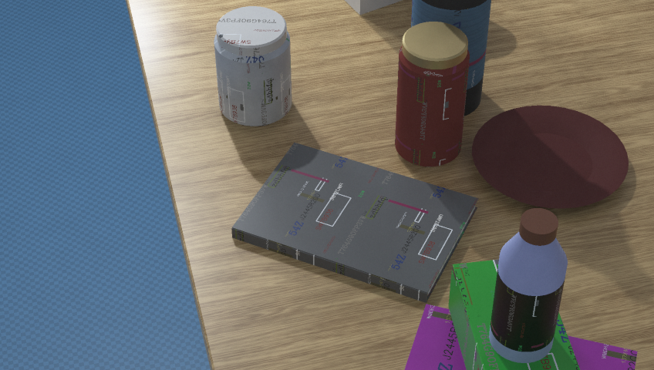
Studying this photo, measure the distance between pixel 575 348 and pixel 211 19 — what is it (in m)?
0.69

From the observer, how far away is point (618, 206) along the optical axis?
1.35 m

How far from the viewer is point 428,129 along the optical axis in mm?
1351

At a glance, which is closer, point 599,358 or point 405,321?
point 599,358

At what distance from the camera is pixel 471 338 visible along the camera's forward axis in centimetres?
110.5

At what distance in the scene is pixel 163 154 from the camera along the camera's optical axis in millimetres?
1415

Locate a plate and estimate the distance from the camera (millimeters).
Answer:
(550, 156), 1401 millimeters

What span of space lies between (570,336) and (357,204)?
0.922 feet

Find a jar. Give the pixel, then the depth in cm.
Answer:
(431, 93), 131.6 cm

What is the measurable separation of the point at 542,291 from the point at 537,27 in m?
0.66

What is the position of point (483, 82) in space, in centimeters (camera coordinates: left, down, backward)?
(-19.1, -12.4, -150.7)

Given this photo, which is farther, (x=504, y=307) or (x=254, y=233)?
(x=254, y=233)

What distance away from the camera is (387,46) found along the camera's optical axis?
1.56m

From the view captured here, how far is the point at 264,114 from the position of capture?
143.0 cm

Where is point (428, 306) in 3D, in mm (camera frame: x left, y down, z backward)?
(-98, 117, -1200)

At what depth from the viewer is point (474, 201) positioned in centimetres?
133.3

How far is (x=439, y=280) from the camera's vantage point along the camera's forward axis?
1270mm

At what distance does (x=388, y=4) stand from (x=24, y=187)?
1161 millimetres

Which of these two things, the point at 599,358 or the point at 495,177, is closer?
the point at 599,358
